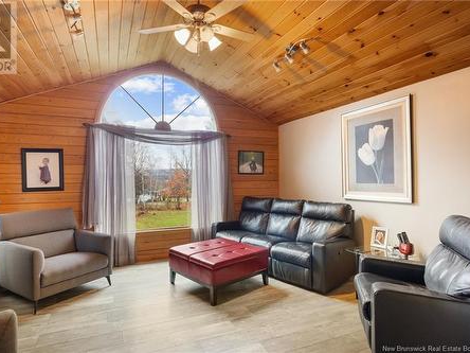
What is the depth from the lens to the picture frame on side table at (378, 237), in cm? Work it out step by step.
Edge pixels: (379, 226), (379, 249)
Actual size parallel to the image plane: about 28.2 cm
Apparent size = 249 - 226 = 23 px
Focal length: about 280 px
Depth = focal length * actual size / apparent size = 280 * 28.2 / 23 = 343.3 cm
